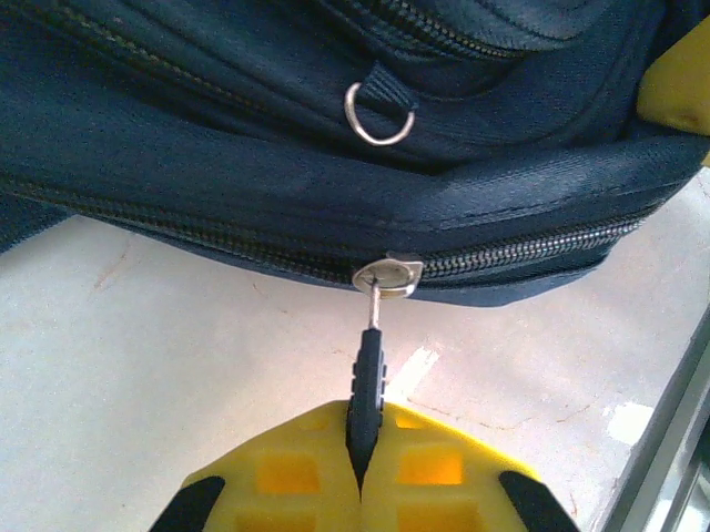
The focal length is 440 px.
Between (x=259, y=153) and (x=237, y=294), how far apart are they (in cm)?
7.2

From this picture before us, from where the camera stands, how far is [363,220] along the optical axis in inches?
3.55

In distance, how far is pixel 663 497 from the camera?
21.7 centimetres

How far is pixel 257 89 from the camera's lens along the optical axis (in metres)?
0.089

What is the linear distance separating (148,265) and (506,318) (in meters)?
0.146

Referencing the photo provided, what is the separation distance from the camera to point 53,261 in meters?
0.130

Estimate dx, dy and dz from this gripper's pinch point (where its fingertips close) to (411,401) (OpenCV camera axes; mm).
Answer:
(20, 18, 77)

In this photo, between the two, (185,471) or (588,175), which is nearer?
(588,175)

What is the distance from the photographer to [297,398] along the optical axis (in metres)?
0.153

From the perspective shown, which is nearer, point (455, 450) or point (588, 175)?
point (455, 450)

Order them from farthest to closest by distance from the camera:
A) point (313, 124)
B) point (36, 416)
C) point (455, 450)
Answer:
point (36, 416)
point (313, 124)
point (455, 450)

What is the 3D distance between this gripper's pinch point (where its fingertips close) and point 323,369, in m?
0.066

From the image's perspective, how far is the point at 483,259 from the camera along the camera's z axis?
9.9cm

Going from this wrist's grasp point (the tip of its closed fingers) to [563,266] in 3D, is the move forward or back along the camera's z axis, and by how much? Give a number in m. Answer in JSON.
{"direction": "forward", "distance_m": 0.023}

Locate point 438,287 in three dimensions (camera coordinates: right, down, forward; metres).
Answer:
(0.020, 0.005, 0.107)

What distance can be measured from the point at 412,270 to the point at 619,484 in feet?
0.632

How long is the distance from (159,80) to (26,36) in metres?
0.027

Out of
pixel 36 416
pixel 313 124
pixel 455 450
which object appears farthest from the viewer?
pixel 36 416

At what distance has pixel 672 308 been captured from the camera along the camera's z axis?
239mm

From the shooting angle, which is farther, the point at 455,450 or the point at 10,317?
the point at 10,317

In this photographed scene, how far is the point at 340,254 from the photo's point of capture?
0.095m

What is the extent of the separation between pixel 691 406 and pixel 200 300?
0.847 ft

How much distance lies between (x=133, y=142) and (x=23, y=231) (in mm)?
56

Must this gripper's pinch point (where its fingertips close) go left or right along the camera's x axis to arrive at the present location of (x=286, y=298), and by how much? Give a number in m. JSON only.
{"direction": "left", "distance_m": 0.026}

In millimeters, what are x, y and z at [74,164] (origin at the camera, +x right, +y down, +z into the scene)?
(-56, -20, 86)

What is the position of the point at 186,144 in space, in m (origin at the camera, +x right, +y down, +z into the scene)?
(-0.034, -0.025, 0.089)

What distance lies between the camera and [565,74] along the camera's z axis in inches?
4.18
